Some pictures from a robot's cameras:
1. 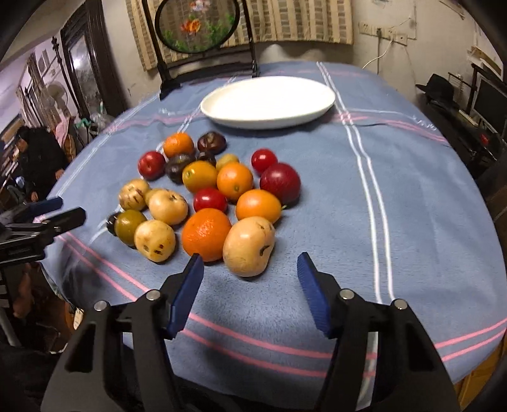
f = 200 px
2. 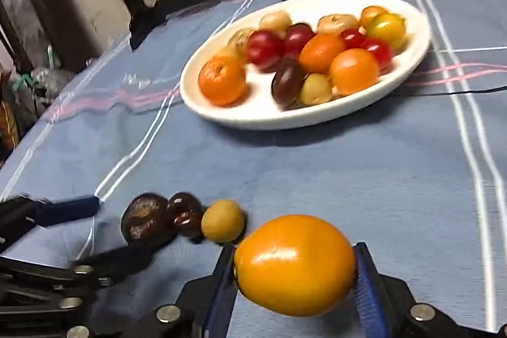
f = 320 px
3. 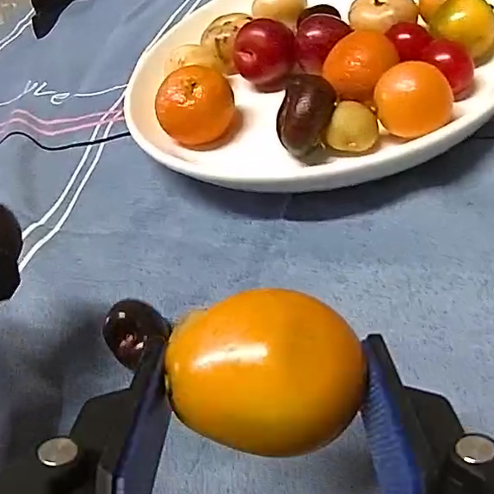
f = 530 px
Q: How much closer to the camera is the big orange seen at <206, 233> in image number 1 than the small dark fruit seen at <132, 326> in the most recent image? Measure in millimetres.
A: 65 millimeters
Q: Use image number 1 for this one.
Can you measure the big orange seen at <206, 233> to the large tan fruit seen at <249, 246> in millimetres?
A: roughly 38 millimeters
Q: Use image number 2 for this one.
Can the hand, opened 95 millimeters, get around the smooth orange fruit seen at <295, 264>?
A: yes
